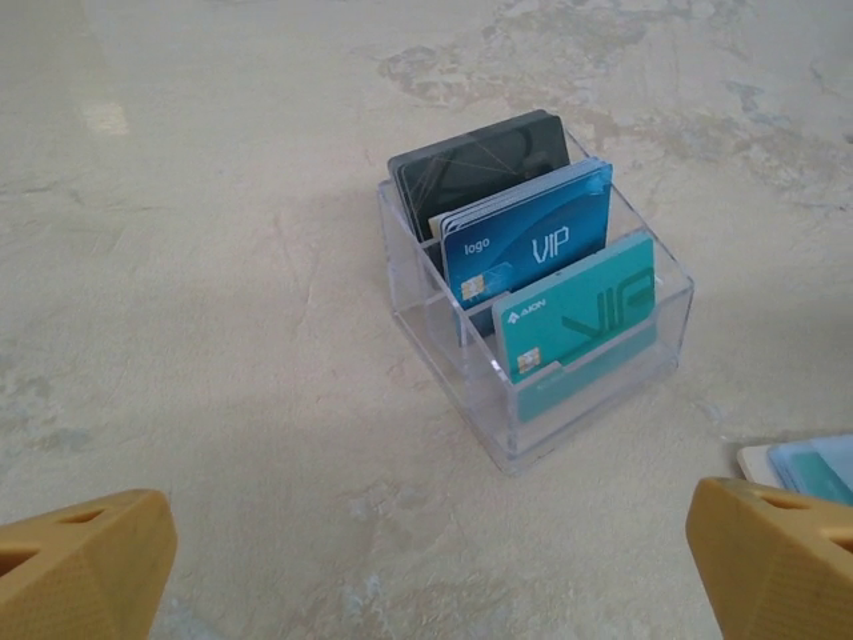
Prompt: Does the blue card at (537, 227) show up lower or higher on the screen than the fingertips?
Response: higher

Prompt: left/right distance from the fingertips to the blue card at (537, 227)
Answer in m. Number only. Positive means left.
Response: -0.047

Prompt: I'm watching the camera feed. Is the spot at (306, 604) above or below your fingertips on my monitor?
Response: below

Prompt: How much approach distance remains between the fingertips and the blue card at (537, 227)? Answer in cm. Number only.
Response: 14.5

